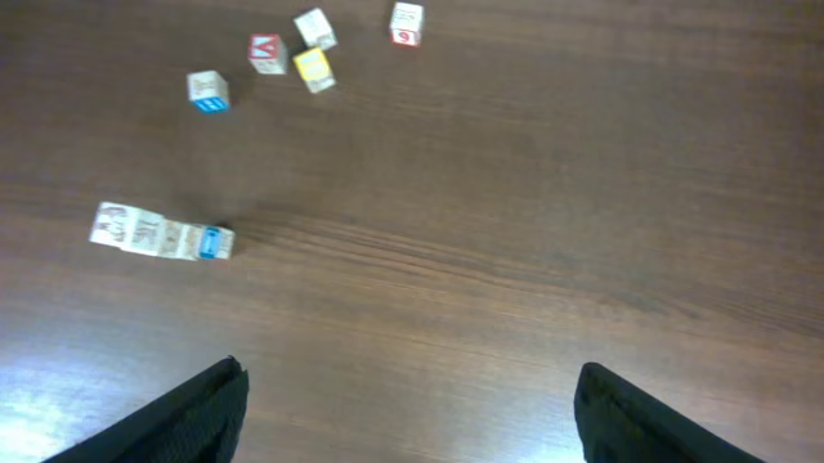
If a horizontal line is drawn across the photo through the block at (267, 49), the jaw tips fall below it.
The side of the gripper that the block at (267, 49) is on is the left.
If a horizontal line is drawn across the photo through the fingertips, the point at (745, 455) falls below it.
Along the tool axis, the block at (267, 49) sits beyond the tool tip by 16.4 in.
